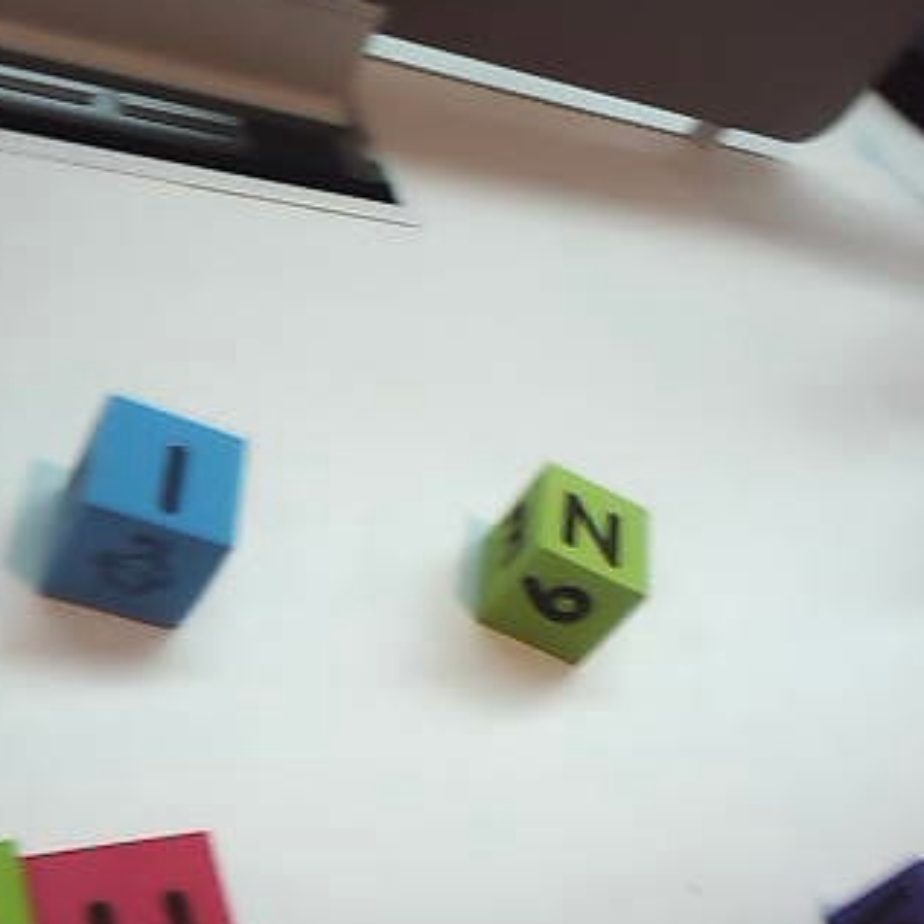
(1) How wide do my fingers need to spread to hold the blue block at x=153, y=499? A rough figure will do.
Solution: 2 in
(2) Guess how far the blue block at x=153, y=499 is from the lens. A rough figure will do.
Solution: 17 in
